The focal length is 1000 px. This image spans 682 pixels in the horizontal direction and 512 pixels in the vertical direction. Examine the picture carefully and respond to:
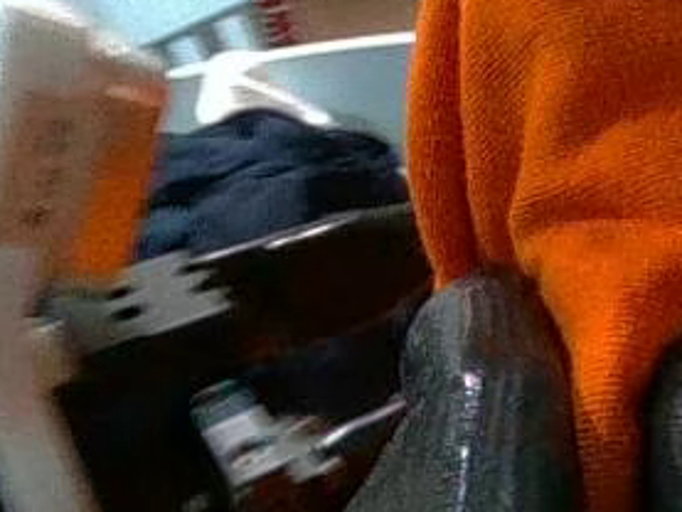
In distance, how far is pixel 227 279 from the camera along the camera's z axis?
194mm

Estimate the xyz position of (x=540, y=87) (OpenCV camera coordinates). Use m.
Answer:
(0.018, -0.015, 0.090)

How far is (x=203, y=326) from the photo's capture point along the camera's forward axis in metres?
0.178

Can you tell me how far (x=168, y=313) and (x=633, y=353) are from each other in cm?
11.9

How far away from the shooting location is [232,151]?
681 millimetres

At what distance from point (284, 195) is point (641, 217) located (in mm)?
527

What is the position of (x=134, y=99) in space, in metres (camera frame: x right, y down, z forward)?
(-0.031, -0.024, 0.160)

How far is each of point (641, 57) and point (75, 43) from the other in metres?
0.090

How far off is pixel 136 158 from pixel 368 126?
0.707 meters

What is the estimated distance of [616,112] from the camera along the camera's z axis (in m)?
0.085

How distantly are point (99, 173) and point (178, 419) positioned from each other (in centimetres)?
4.4

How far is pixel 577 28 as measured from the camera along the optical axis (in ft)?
0.292

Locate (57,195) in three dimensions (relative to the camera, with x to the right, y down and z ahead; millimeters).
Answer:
(-42, -9, 159)

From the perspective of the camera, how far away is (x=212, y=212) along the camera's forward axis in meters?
0.609

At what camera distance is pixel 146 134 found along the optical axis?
16.5 cm

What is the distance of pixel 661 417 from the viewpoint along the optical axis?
0.215 ft

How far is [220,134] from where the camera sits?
0.719 metres

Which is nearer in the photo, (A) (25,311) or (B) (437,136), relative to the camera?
(B) (437,136)

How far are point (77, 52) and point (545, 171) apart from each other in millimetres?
86
